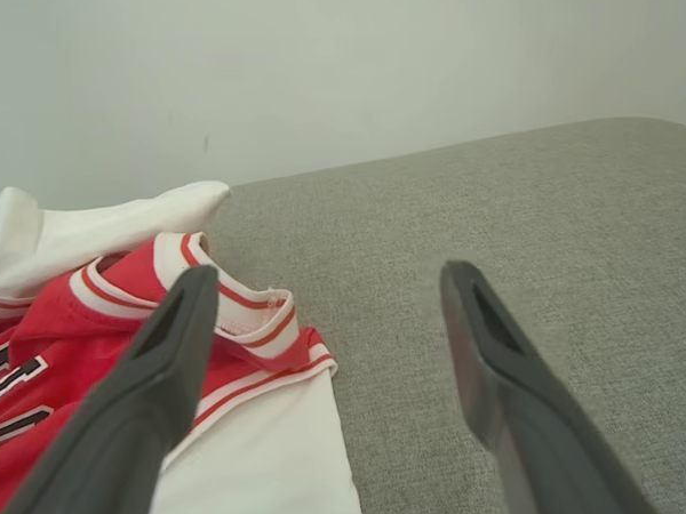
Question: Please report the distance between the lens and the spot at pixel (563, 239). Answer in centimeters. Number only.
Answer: 32

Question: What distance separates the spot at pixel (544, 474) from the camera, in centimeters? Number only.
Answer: 7

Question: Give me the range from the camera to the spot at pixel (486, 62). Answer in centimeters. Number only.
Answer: 58

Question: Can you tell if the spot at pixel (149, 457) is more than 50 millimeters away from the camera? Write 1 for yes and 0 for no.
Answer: 1

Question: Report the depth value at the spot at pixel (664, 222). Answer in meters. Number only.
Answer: 0.32

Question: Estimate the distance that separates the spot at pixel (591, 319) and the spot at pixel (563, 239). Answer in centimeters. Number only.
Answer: 7

